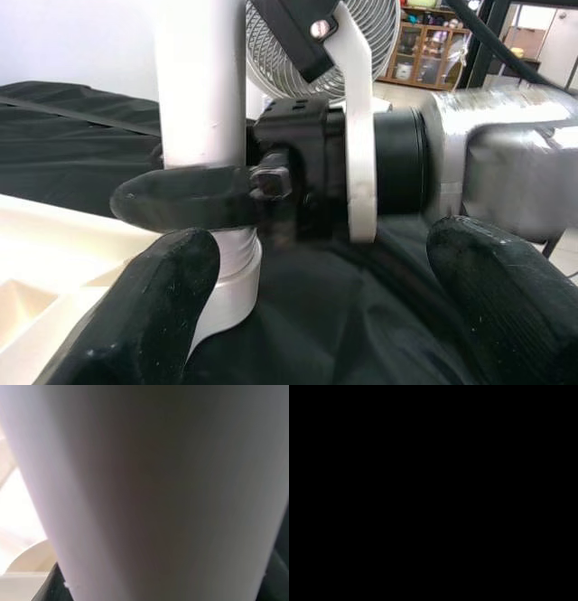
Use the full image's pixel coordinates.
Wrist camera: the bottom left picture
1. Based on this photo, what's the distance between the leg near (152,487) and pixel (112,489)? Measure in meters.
0.007 m
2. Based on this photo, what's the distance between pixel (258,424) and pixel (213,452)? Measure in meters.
0.008 m
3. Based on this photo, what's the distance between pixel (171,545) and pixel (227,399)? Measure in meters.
0.026 m
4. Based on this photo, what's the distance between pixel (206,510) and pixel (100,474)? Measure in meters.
0.019 m
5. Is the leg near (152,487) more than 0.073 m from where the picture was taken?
no
